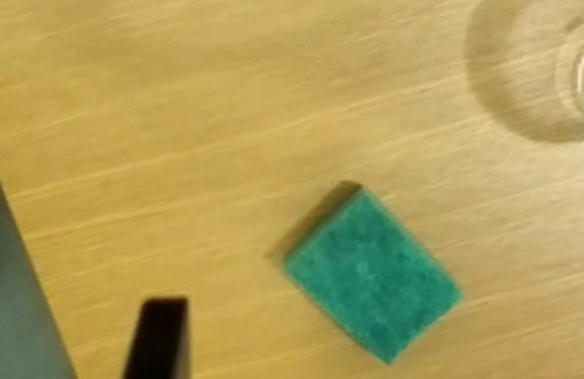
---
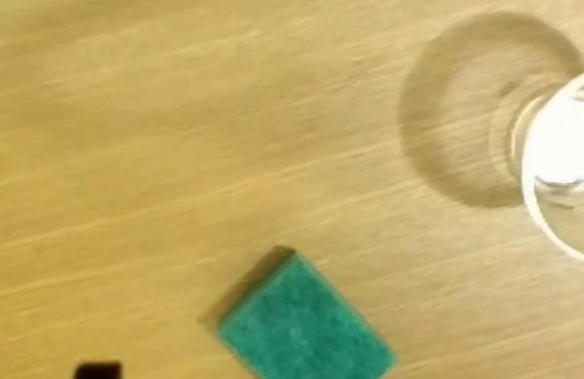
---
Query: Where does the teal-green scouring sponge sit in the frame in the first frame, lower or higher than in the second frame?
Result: higher
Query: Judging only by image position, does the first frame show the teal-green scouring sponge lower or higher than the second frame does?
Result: higher
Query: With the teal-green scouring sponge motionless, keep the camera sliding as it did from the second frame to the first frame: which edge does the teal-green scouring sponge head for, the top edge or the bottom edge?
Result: the top edge
